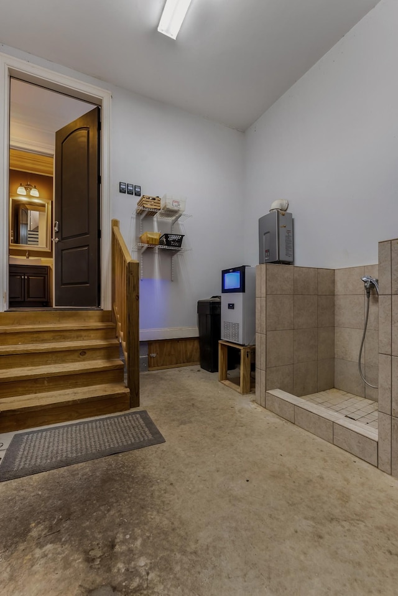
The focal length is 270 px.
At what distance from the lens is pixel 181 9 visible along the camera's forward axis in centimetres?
226

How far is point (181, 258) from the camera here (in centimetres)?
348

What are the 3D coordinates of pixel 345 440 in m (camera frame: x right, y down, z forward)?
(0.86, 0.84, 1.57)

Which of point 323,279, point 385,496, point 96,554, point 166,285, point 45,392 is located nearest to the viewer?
point 96,554

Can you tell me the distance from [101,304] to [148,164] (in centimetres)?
181

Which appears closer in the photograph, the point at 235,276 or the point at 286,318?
the point at 286,318

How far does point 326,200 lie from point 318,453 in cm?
229

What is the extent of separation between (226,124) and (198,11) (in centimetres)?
155

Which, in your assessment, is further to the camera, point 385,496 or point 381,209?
point 381,209

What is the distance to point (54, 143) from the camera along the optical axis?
170 inches

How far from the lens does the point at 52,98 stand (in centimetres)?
337

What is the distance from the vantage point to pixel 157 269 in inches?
131

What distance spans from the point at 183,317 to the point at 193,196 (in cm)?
163

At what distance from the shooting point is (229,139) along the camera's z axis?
387 centimetres

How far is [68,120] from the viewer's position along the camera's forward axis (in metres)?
3.89

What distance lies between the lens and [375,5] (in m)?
2.27

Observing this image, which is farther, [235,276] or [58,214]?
[58,214]

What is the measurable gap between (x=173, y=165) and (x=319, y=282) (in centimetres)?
235

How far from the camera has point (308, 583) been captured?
85 centimetres

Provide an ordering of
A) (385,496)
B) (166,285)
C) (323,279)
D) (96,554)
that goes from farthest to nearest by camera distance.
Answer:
(166,285) > (323,279) > (385,496) > (96,554)

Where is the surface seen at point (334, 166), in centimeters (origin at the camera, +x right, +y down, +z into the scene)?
(133, -129, 262)

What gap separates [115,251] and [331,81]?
8.99 feet

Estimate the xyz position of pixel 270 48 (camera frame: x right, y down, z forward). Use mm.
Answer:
(715, -2502, 2678)
